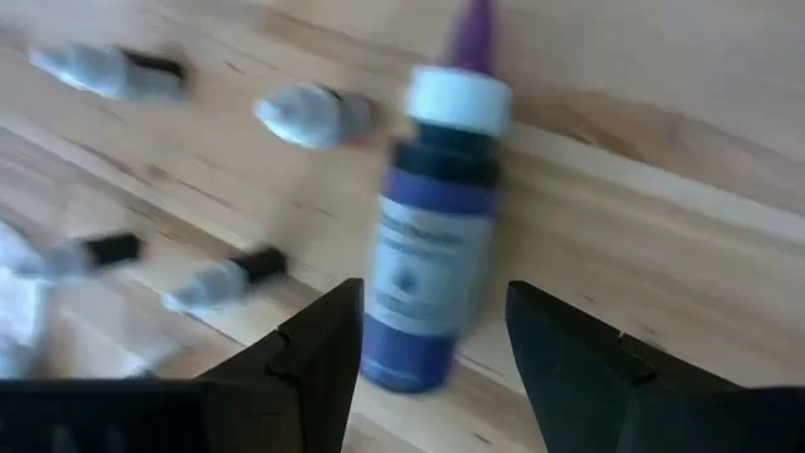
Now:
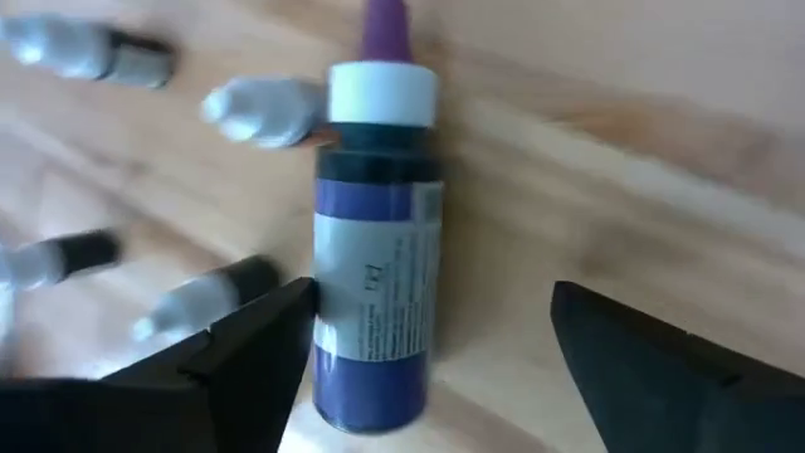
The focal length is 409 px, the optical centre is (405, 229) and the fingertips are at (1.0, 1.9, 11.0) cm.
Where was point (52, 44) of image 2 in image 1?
[87, 68]
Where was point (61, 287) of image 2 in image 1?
[88, 281]
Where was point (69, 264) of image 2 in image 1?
[100, 260]
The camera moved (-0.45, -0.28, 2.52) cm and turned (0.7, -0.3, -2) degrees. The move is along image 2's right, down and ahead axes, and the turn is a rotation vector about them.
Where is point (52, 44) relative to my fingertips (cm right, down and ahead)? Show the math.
In image 1: (87, 68)
Lens distortion: small
With the camera's turn undone = (87, 68) rotated by (-0.7, 0.3, 2) degrees = (98, 64)
Shift in x = 98 - 52 = 46 px
Pixels from centre = 98 - 405 = -307 px
Depth = (focal length * move right - pixels from centre * move ahead) / shift = (409 * (-0.45) - (-307) * 2.52) / 46 = (-184.05 - (-773.64)) / 46 = 589.59 / 46 = 12.8 cm
Right of the camera: about -11.2 cm
Down from the camera: about -5.9 cm
From the fingertips = (right, down, depth) - fingertips = (-11.2, -5.9, 12.8) - (1.0, 1.9, 11.0) = (-12.2, -7.8, 1.8) cm
Is that point where the fingertips would close? no
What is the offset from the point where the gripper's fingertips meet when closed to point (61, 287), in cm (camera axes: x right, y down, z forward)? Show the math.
In image 1: (88, 281)
Lens distortion: small
With the camera's turn undone = (88, 281) rotated by (-0.7, 0.3, 2) degrees = (89, 275)
Shift in x = 89 - 61 = 28 px
Pixels from centre = 89 - 405 = -316 px
Depth = (focal length * move right - pixels from centre * move ahead) / shift = (409 * (-0.45) - (-316) * 2.52) / 28 = (-184.05 - (-796.32)) / 28 = 612.27 / 28 = 21.9 cm
Right of the camera: about -18.8 cm
Down from the camera: about 3.2 cm
From the fingertips = (right, down, depth) - fingertips = (-18.8, 3.2, 21.9) - (1.0, 1.9, 11.0) = (-19.8, 1.3, 10.9) cm
Is that point where the fingertips would close? no
